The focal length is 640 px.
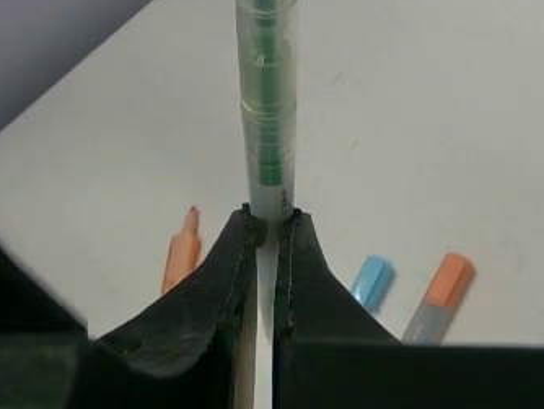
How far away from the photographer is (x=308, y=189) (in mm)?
584

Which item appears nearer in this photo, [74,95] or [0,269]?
[0,269]

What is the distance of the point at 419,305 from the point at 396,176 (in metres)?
0.119

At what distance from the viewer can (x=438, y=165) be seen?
1.803 feet

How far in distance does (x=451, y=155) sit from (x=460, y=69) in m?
0.097

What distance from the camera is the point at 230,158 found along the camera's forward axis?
63.0 centimetres

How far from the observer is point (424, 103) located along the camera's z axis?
585 mm

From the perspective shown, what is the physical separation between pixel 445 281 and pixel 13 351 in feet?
1.553

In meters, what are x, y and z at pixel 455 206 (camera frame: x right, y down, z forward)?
(0.152, 0.001, 0.526)

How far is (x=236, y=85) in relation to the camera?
0.676 meters

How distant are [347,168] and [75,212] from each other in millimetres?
286

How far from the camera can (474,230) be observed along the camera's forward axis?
510mm

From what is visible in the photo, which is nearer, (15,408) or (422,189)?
(15,408)

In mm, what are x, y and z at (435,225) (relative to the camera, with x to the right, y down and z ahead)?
(135, 17, 524)

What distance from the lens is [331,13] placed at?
0.681m

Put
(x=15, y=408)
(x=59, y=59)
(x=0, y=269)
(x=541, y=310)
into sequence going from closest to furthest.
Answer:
(x=15, y=408) → (x=0, y=269) → (x=541, y=310) → (x=59, y=59)

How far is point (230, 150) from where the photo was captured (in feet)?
2.088

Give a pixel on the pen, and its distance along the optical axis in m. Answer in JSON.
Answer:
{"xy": [267, 69], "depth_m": 0.105}
